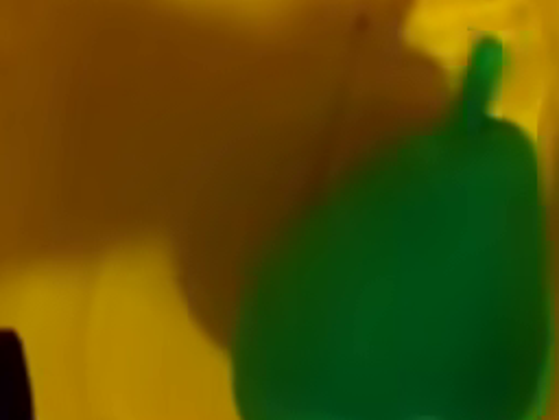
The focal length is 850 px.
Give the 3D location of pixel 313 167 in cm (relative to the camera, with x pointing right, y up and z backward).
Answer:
(0.7, 0.9, -18.5)

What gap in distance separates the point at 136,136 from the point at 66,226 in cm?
2.5

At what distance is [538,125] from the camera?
7.41 inches

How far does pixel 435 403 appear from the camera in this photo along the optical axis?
13.6 centimetres

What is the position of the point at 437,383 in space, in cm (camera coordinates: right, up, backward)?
(2.6, -2.9, -13.6)

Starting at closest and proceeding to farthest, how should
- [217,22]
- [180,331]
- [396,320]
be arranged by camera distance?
[396,320]
[217,22]
[180,331]

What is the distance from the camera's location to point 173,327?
195 millimetres

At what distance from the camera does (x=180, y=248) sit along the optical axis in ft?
0.62

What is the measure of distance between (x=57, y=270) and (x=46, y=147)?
0.03 metres

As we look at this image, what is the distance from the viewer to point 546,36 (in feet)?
0.59

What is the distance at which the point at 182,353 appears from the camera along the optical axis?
0.20 m

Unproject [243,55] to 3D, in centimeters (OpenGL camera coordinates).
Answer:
(-0.8, 3.3, -17.7)

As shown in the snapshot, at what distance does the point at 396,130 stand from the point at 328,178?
0.060 feet

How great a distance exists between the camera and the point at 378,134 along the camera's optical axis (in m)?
0.18

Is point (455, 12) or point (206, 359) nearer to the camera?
point (455, 12)

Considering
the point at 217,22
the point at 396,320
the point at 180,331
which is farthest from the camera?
the point at 180,331

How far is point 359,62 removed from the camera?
180mm

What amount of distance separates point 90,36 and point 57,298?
5.9 centimetres

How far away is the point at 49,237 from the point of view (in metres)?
0.18

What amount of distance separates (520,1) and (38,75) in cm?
10.4

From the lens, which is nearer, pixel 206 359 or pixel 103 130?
pixel 103 130

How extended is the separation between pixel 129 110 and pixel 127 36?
0.02 metres
